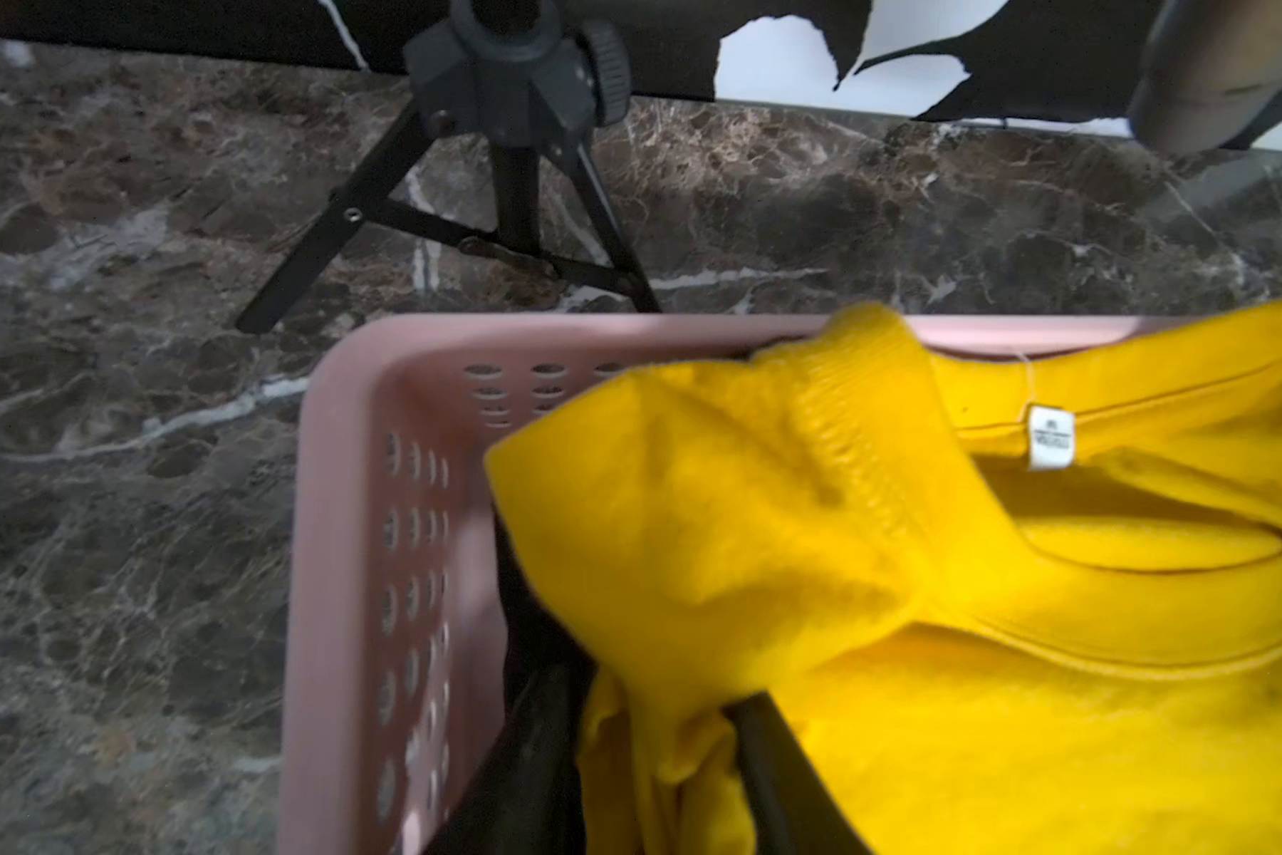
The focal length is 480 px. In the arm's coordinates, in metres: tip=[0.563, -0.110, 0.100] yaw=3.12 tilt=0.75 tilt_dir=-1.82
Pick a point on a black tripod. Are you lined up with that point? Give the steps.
Black tripod: pixel (503, 186)
Spot straight below the gripper: (646, 687)
Error right in the image ≈ -0.038 m
Error up in the image ≈ 0.125 m
Image right, in the arm's axes = (cos(yaw), sin(yaw)) = (cos(3.12), sin(3.12)) = (-1.000, 0.022)
Image up, in the arm's axes = (-sin(yaw), cos(yaw)) = (-0.022, -1.000)
Move = error right × image right + error up × image up = -0.038 × (-1.000, 0.022) + 0.125 × (-0.022, -1.000) = (0.035, -0.126) m
New position = tip + move = (0.563, -0.110) + (0.035, -0.126) = (0.598, -0.236) m
Distance to move = √(0.035² + (-0.126)²) = 0.131 m
Lined up (within 0.02 m)? 0.131 ≥ 0.02, so no
